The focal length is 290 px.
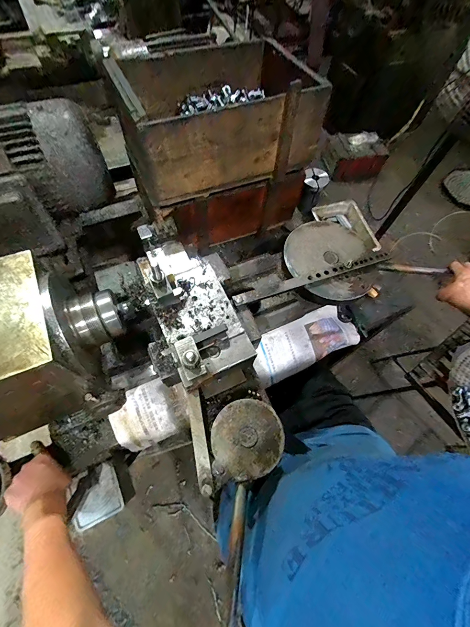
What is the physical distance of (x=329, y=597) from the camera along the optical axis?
0.639 ft

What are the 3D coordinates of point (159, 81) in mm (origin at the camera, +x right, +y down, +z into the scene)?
(-156, -476, 586)

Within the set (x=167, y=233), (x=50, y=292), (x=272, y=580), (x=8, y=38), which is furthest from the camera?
(x=8, y=38)

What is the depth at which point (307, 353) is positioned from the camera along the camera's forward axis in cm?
61.5

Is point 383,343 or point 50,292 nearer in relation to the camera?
point 50,292

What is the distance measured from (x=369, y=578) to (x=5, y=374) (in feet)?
1.155

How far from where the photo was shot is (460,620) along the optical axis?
0.483ft

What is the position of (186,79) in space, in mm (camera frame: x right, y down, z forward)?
(-102, -494, 602)

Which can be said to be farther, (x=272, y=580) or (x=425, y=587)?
(x=272, y=580)

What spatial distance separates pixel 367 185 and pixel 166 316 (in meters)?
2.417

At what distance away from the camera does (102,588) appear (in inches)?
39.15

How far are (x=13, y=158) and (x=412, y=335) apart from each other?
175.4cm

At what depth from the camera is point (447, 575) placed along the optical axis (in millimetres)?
166

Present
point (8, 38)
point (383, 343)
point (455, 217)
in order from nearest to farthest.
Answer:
point (8, 38), point (383, 343), point (455, 217)

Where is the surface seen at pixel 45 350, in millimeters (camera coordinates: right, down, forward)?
(-198, 39, 299)

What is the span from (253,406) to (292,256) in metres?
0.305

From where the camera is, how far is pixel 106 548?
1.025 metres

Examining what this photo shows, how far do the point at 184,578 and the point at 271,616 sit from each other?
42.14 inches

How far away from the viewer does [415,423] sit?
1274 millimetres

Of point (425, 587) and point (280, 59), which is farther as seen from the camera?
point (280, 59)

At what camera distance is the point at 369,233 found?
759 millimetres

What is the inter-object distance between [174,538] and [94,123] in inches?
58.13

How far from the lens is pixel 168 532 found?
106.4 cm
